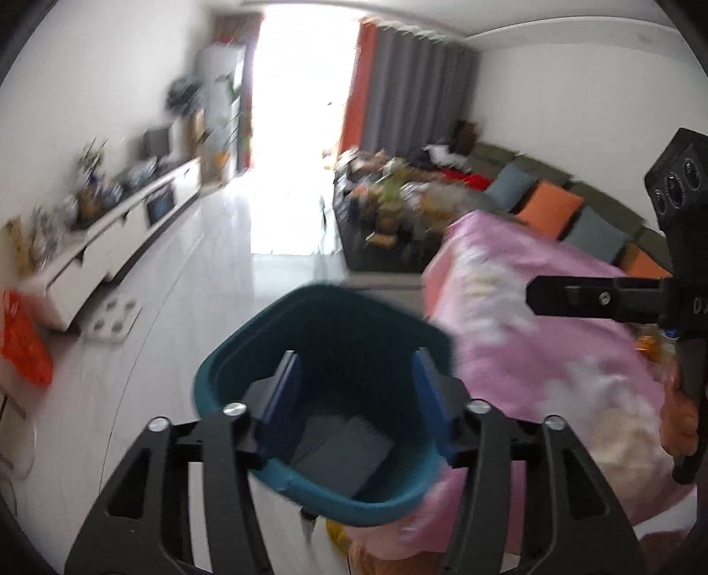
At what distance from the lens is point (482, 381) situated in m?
0.143

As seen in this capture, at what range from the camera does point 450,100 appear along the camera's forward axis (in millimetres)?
2986

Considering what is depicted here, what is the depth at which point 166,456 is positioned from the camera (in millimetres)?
46

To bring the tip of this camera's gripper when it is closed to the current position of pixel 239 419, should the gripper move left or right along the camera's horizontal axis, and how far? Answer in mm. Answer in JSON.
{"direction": "left", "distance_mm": 34}

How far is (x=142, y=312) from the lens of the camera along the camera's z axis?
100.7 centimetres

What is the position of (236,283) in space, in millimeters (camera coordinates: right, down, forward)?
(-626, -5, 1335)

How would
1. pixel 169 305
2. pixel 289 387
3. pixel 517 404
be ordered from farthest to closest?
pixel 169 305
pixel 517 404
pixel 289 387

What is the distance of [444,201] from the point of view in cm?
107.7

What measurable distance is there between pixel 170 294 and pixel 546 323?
1.476m

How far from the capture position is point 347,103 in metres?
2.914

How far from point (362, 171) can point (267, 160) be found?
6.560ft

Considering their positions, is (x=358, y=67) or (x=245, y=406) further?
(x=358, y=67)

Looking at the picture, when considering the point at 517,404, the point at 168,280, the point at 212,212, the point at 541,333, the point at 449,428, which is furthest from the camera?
the point at 212,212

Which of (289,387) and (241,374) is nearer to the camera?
(289,387)

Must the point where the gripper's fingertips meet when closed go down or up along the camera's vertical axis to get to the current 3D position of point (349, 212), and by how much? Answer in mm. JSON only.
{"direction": "up", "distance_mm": 350}

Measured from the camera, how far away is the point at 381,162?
7.419 ft

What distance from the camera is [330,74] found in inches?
110.02

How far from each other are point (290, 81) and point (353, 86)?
2.787ft

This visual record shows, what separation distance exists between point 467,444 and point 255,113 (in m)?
3.898

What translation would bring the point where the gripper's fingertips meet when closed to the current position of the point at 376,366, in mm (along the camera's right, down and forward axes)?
(22, 52, 144)

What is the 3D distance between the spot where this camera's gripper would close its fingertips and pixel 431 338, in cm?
12.3

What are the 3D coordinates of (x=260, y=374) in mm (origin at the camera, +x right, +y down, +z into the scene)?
(-86, 82, 226)

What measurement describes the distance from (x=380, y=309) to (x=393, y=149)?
367.4cm

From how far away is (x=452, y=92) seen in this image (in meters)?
2.911

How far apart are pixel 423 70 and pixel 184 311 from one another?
379.8 cm

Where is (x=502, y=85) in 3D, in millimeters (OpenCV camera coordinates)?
(1821, -2463, 2309)

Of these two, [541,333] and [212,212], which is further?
[212,212]
